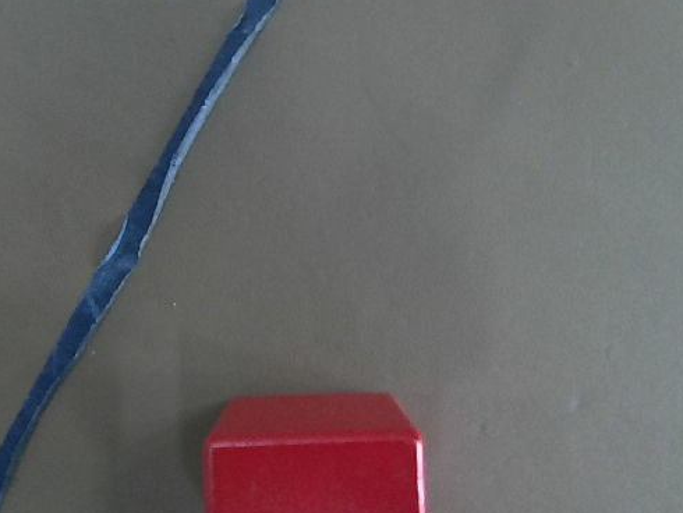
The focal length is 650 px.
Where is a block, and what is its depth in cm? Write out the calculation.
Pixel: (312, 477)
Opposite edges: (205, 496), (423, 489)
Span in pixels = √((423 − 205)² + (496 − 489)²) = 218 px
Actual span ≈ 5.0 cm
Depth = focal length × actual span / span in pixels = 650 × 5.0 / 218 = 14.9 cm
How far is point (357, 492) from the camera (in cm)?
14.7
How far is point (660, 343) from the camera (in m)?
0.196
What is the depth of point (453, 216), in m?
0.199
